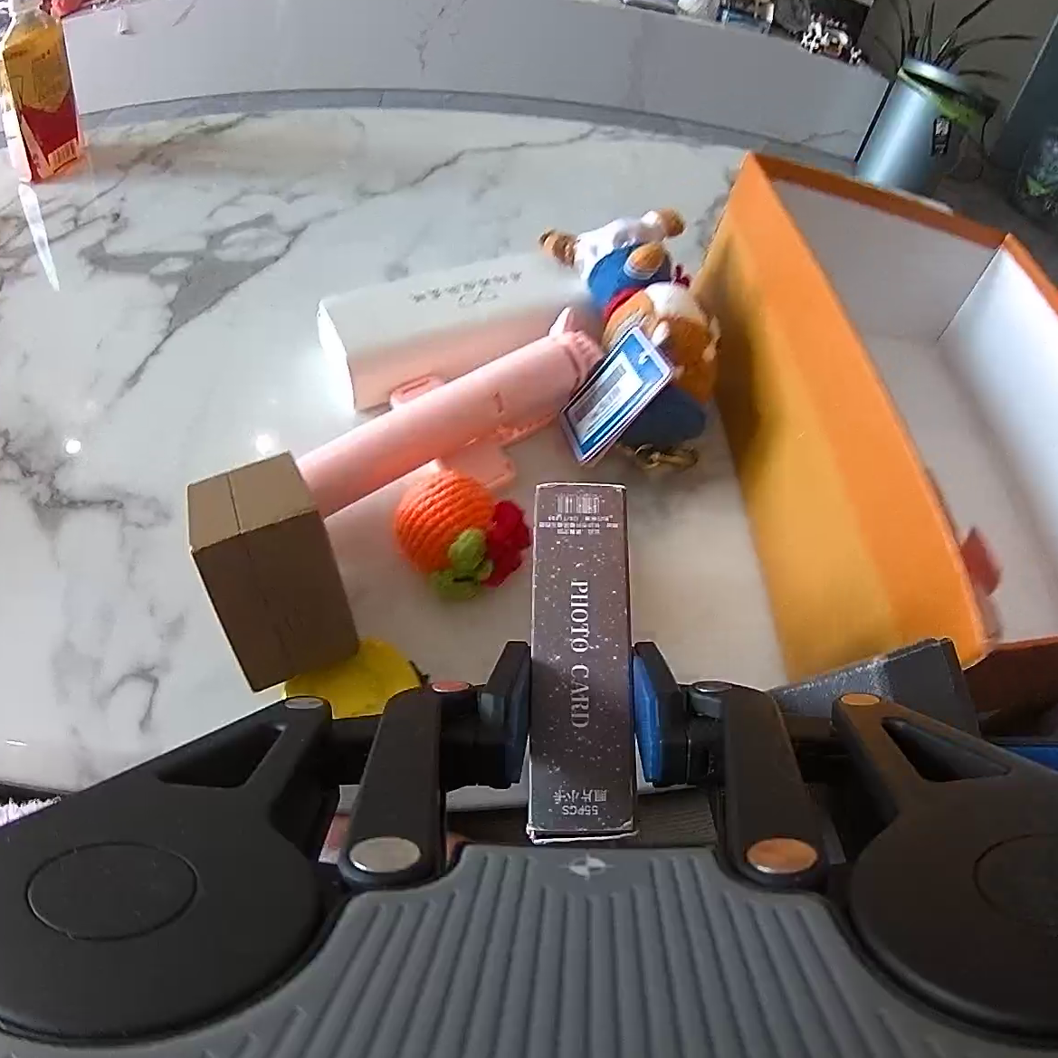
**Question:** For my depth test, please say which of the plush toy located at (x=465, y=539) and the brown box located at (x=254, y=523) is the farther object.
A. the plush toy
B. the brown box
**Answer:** A

